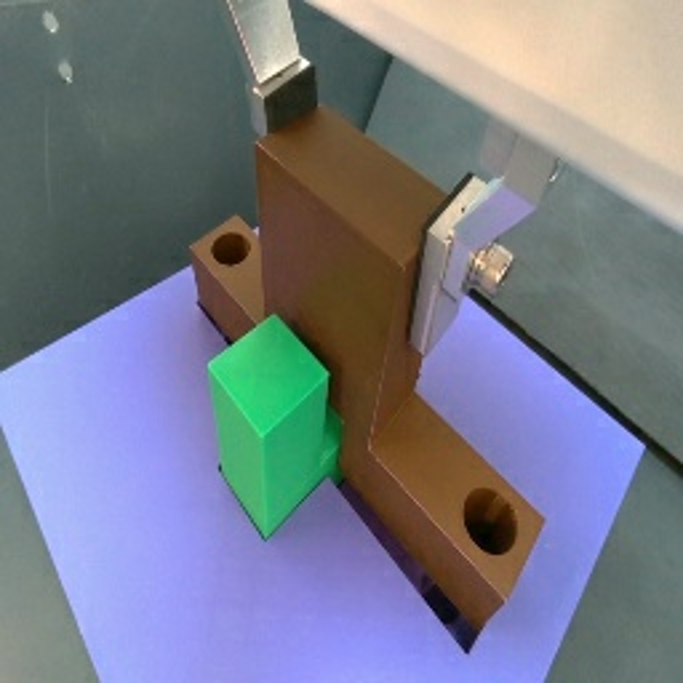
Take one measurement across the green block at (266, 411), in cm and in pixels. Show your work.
Physical size ≈ 6.3 cm
Edges: (225, 349), (317, 487)
Size in the image = √((317 − 225)² + (487 − 349)²) = 166 px
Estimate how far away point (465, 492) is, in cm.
15.3
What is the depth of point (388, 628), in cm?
15.3
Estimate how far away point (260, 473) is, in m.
0.142
